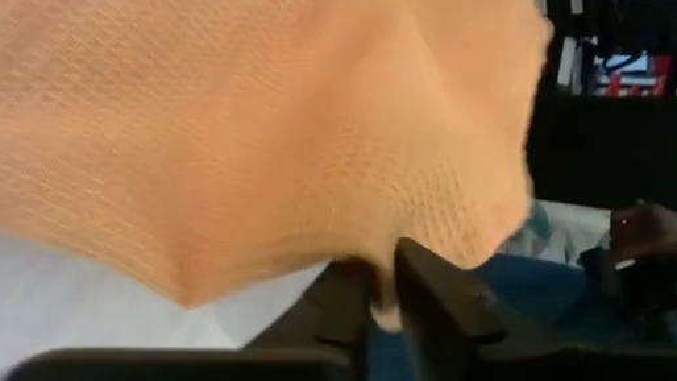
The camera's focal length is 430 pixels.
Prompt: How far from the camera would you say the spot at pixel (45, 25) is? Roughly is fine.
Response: Around 11 cm.

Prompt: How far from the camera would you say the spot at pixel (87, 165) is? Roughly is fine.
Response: Around 12 cm.

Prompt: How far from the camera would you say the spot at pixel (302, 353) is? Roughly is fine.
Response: Around 3 cm.

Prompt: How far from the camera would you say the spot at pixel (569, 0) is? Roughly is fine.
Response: Around 57 cm.

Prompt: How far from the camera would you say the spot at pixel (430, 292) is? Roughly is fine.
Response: Around 7 cm.

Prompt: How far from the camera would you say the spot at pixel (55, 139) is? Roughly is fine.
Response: Around 11 cm.

